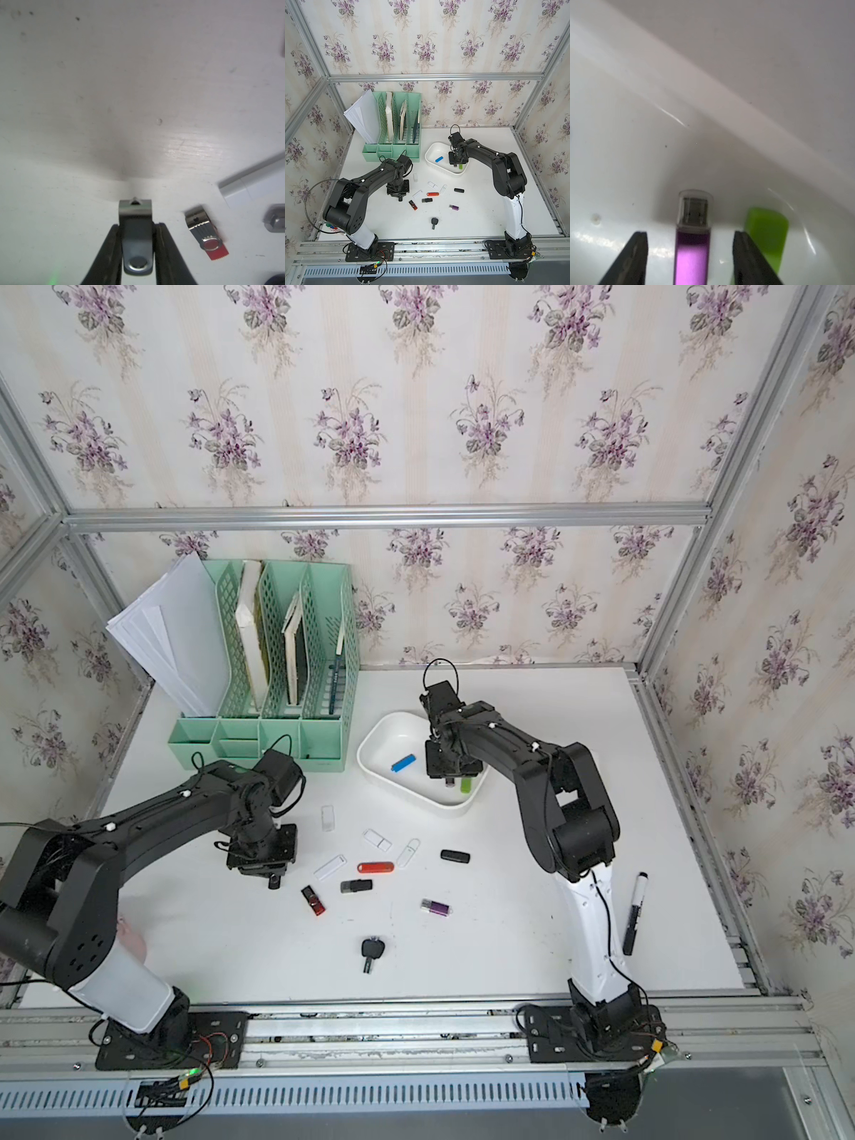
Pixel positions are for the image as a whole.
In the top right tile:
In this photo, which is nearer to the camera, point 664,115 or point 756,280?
point 756,280

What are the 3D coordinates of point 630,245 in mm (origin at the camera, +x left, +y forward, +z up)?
(33, 84, -39)

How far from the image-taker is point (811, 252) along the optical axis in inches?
4.82

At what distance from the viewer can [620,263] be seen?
0.246 ft

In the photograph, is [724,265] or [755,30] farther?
[724,265]

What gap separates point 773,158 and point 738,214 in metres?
0.03

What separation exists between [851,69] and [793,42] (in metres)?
0.03

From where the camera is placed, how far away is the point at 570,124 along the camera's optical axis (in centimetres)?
9.5

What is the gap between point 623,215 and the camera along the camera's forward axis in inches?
4.23

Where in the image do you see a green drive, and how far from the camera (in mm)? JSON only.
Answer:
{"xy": [767, 236], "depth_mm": 109}

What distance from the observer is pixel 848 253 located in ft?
0.41

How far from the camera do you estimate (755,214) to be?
11.0 cm

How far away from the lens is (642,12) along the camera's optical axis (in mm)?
90

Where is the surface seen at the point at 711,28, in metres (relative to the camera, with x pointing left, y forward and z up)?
(0.001, 0.095, 0.050)

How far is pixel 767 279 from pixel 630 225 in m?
0.07

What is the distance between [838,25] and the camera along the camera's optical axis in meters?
0.10

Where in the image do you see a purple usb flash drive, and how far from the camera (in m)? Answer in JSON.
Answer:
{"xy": [691, 262], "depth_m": 0.106}

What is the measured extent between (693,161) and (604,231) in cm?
5.9
